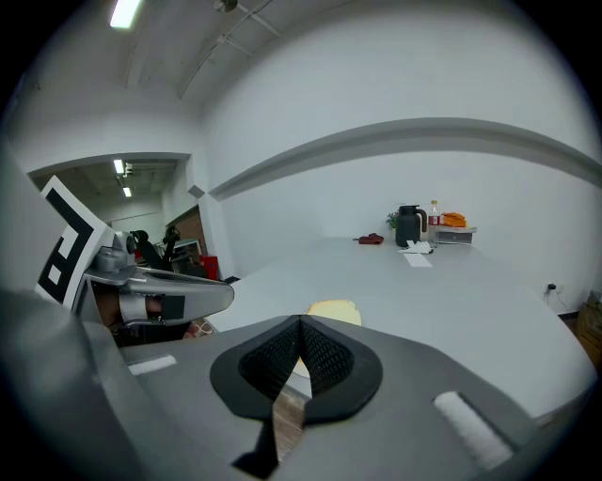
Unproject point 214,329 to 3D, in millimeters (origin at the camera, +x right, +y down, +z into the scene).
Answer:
(-199, 201, 270)

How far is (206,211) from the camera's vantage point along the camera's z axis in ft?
6.009

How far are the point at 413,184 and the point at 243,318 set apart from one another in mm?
1074

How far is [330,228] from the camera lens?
3.555 feet

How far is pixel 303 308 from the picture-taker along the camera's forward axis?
1.053 feet

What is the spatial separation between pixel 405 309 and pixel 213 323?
1.443 feet

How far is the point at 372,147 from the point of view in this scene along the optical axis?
0.779 metres

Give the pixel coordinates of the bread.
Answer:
(333, 312)

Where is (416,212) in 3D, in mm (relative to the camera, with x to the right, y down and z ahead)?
(572, -149, 581)

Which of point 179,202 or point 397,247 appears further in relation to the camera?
point 179,202

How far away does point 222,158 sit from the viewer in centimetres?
143.4

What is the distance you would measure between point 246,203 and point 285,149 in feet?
2.683

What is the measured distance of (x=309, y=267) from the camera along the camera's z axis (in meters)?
0.558

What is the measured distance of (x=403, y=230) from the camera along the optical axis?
61.3 cm

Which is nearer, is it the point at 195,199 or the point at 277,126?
the point at 277,126

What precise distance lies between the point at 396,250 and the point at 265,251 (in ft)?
4.212

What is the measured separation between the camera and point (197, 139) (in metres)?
1.531

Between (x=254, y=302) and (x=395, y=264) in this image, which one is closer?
(x=254, y=302)
